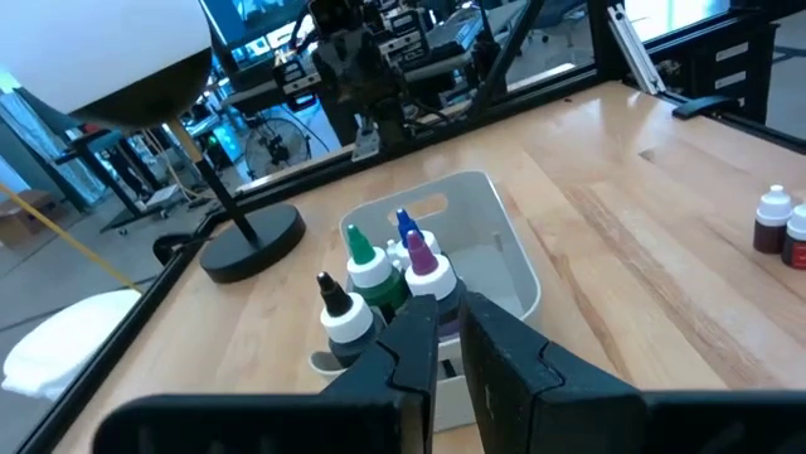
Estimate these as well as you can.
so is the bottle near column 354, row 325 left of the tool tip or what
yes
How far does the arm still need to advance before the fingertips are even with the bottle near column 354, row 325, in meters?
approx. 0.107m
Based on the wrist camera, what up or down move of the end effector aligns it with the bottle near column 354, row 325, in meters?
0.077m down
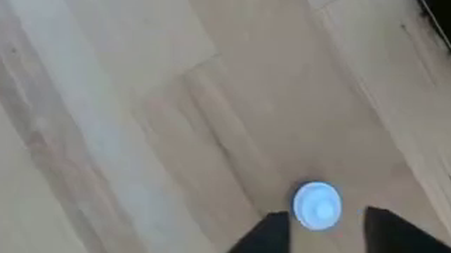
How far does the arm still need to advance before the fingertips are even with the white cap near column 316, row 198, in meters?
approx. 0.048m
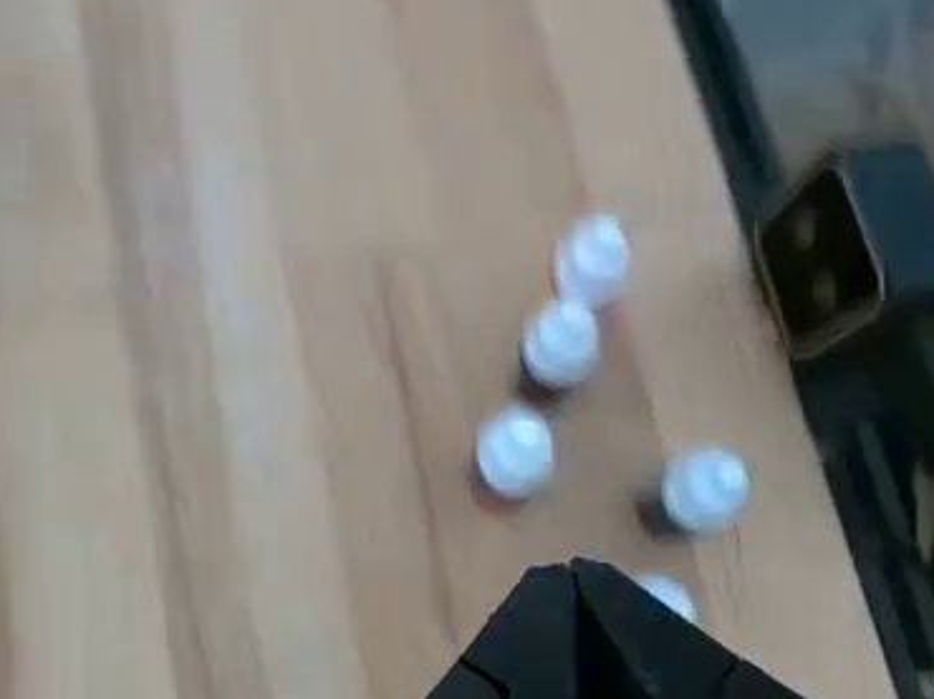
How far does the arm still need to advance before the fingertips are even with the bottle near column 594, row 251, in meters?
approx. 0.106m
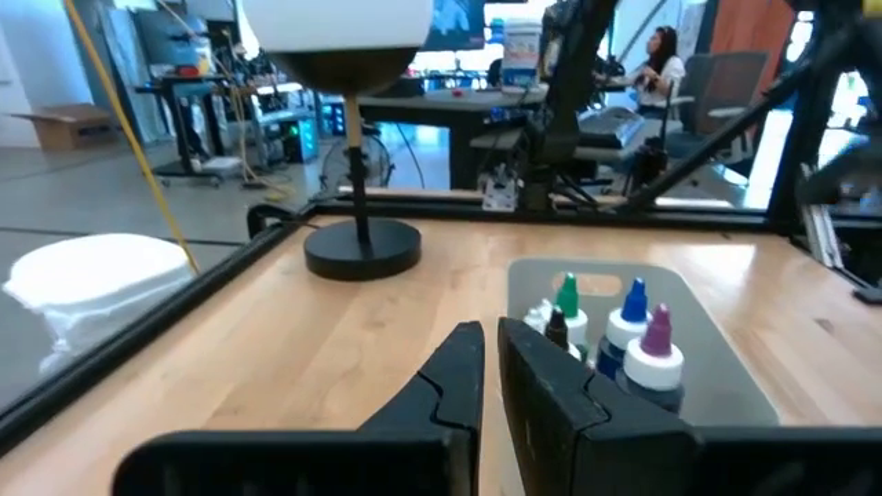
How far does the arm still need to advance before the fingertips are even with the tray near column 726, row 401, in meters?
approx. 0.124m
